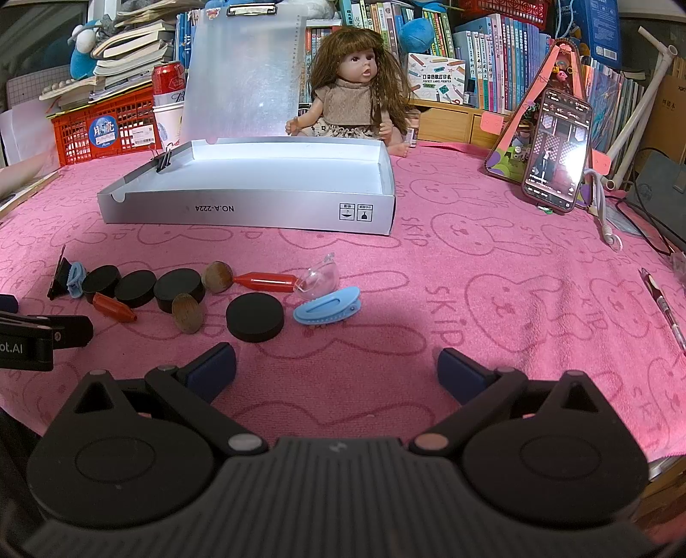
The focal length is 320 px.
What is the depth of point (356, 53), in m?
0.426
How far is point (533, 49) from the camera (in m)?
0.468
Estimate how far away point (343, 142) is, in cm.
42.9
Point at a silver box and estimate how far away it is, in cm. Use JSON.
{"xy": [339, 196], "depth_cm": 24.4}
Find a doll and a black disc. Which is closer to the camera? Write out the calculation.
Doll: pixel (360, 88), depth ≈ 47.5 cm
Black disc: pixel (253, 314), depth ≈ 17.3 cm
Compare the depths: 17.3 < 47.5
Closer to the camera: black disc
